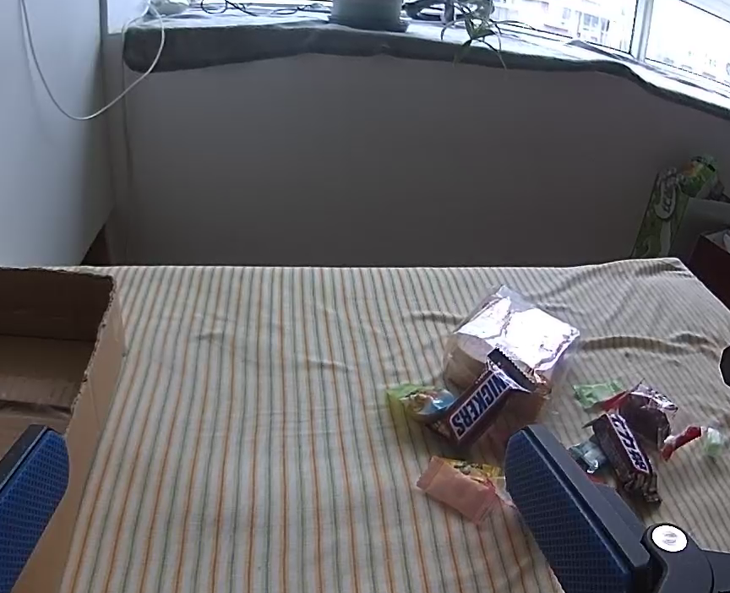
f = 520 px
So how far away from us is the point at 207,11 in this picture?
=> Relative to the camera, the point at 207,11 sits at a depth of 94.8 cm.
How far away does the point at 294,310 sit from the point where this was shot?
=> The distance between the camera and the point at 294,310 comes out to 43.9 cm.
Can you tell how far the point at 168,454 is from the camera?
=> The camera sees the point at 168,454 at a depth of 29.7 cm.
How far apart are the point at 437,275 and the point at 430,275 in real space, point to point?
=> Between the point at 437,275 and the point at 430,275, the distance is 0.7 cm.
